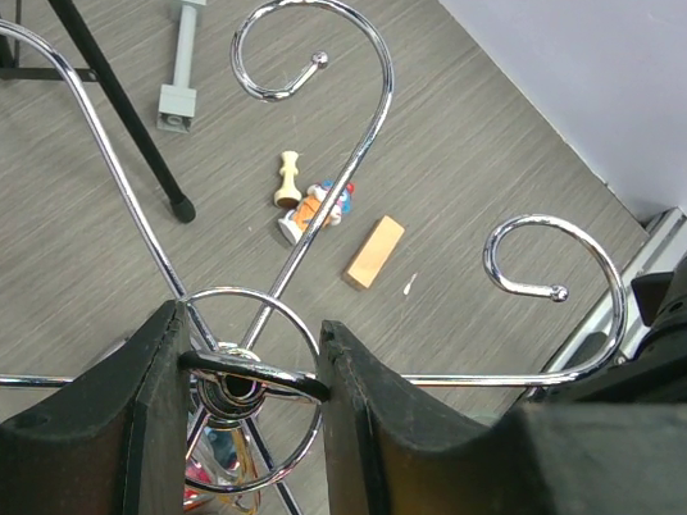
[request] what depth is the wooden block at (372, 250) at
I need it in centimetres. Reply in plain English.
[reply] Approximately 53.2 cm.
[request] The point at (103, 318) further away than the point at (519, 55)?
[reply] no
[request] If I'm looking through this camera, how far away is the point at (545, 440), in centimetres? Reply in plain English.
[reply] Estimated at 3.8 cm.
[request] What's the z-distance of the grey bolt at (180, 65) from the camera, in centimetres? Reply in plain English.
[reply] Around 50.1 cm.
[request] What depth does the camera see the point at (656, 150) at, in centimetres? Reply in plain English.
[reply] 68.2 cm.
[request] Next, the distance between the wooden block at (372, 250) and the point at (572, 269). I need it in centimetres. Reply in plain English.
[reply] They're about 24.0 cm apart.
